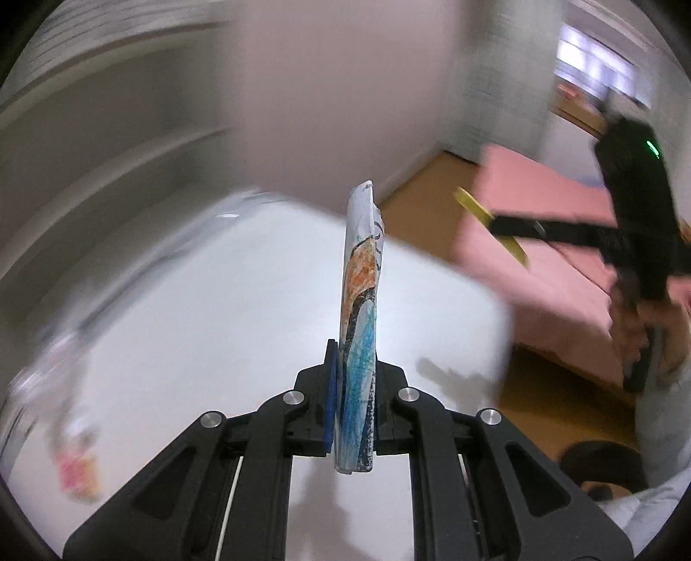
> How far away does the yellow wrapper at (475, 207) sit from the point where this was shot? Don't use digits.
Seven inches.
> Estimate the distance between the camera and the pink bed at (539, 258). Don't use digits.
Thirty inches.
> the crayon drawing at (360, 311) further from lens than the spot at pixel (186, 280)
Nope.
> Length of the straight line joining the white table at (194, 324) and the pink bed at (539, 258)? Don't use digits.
Thirty-nine inches.
